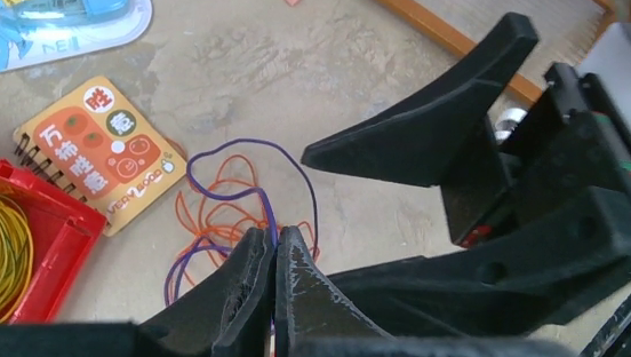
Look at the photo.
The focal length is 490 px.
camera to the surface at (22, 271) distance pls Its depth is about 0.316 m.
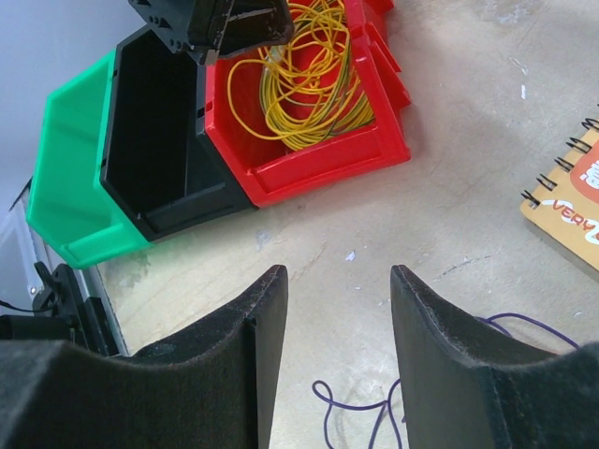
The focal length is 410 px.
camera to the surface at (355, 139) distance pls Its depth is about 0.247 m.
